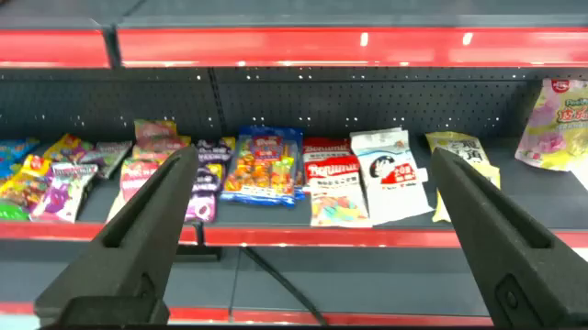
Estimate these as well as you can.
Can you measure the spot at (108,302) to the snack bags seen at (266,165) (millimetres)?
629
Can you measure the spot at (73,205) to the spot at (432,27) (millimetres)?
750
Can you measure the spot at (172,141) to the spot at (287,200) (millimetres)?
360
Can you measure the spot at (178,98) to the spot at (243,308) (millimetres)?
618
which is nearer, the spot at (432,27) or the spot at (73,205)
spot at (432,27)
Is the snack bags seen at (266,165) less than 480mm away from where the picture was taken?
no
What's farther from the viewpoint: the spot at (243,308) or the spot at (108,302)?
spot at (243,308)
